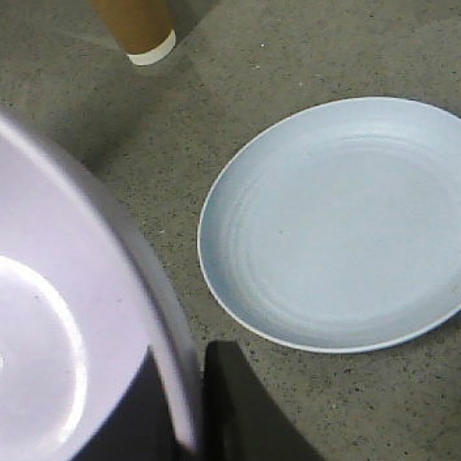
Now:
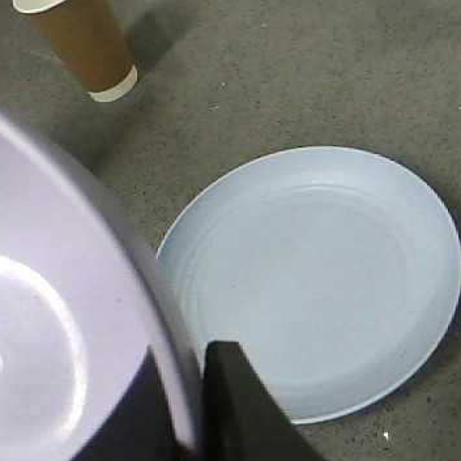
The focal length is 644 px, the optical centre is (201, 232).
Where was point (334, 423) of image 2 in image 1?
[385, 353]
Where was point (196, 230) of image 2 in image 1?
[242, 180]
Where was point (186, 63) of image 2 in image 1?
[224, 26]
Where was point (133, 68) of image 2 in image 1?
[172, 32]
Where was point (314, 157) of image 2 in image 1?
[359, 109]
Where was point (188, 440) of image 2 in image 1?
on the gripper
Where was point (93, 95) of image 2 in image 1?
[132, 58]
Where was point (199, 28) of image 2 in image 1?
out of view
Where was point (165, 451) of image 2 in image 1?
on the gripper
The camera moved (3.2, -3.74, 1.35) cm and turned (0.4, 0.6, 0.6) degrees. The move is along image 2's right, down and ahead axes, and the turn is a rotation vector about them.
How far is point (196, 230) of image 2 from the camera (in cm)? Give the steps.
In image 1: (242, 180)
Lens distortion: small
With the camera's turn undone = (242, 180) rotated by (-0.4, -0.6, -0.6) degrees = (235, 184)
Disparity in y = 184 - 230 = -46 px
Pixels from centre = 184 - 232 = -48 px
Depth = (focal length * move down - pixels from centre * move ahead) / disparity = (644 * (-3.74) - (-48) * 1.35) / (-46) = (-2408.56 - (-64.8)) / (-46) = -2343.76 / (-46) = 51.0 cm
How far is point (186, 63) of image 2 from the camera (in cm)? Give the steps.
In image 1: (224, 26)
Lens distortion: small
With the camera's turn undone = (224, 26) rotated by (-0.4, -0.6, -0.6) degrees = (215, 31)
Disparity in y = 31 - 63 = -32 px
Pixels from centre = 31 - 232 = -201 px
Depth = (focal length * move down - pixels from centre * move ahead) / disparity = (644 * (-3.74) - (-201) * 1.35) / (-32) = (-2408.56 - (-271.35)) / (-32) = -2137.21 / (-32) = 66.8 cm
